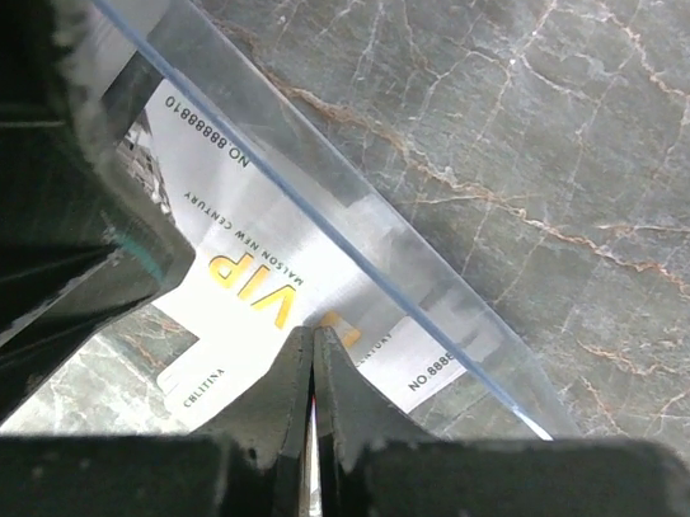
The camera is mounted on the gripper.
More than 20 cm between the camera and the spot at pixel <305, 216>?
no
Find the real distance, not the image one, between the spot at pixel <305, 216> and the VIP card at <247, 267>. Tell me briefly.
Approximately 2.2 cm.
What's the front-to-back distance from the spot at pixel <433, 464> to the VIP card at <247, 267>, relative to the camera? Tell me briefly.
12.1 cm farther.
